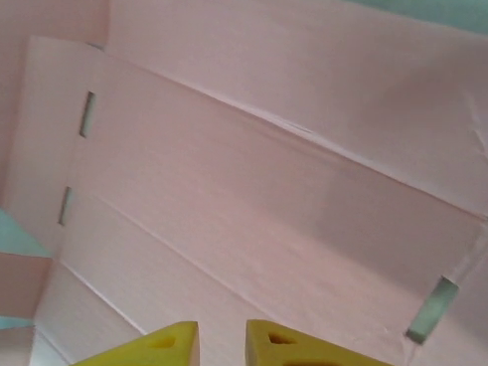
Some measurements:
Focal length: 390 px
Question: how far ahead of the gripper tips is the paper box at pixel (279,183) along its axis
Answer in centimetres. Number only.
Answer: 5

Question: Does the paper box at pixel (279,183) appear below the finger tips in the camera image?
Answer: no

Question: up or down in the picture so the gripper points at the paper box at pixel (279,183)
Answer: up

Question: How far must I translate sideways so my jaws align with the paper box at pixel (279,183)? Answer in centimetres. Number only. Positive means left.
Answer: -2

